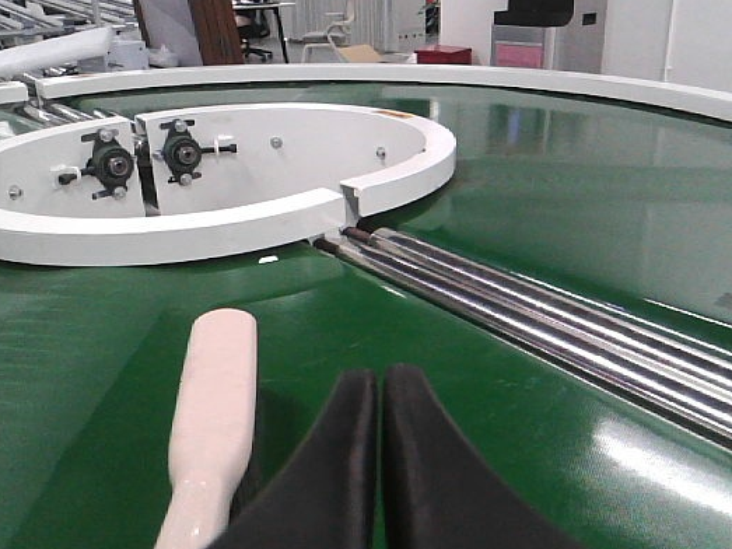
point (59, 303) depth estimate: 57 centimeters
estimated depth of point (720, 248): 64 centimeters
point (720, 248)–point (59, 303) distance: 58 centimeters
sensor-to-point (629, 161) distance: 92 centimeters
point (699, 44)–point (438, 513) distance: 372 centimeters
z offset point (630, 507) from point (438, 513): 27 centimeters
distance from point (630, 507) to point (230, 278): 38 centimeters
